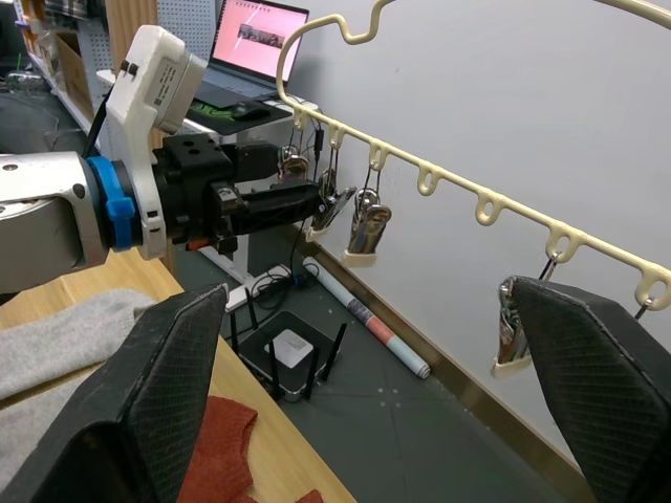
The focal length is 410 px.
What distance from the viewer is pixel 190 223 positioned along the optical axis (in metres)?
0.229

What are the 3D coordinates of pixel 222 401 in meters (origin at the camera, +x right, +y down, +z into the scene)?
(-0.103, 0.138, 0.367)

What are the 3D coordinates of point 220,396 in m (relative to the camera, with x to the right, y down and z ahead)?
(-0.107, 0.137, 0.377)

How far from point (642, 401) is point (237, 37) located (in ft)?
4.796

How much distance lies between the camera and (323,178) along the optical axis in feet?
0.876

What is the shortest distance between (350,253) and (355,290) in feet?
3.793

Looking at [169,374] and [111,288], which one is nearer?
[169,374]

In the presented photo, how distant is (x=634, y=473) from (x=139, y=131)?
21.8 centimetres

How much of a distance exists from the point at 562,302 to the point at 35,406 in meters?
0.398

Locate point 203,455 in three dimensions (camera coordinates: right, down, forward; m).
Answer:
(-0.107, 0.167, 0.327)

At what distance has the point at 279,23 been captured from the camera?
1210 millimetres

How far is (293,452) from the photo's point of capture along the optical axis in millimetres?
349

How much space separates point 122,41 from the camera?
0.423 metres

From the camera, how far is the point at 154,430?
0.064 meters

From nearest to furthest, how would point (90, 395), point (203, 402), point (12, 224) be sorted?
point (90, 395) < point (203, 402) < point (12, 224)

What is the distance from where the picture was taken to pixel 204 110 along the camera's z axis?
1.055 metres

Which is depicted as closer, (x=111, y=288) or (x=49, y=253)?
(x=49, y=253)

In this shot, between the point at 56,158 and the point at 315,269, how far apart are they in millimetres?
1289

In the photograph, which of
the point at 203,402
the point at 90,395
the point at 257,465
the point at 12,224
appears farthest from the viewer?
the point at 257,465

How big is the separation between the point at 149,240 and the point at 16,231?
56 mm

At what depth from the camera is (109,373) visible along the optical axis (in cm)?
6.4

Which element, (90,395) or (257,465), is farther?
(257,465)

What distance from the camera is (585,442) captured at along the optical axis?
76 millimetres
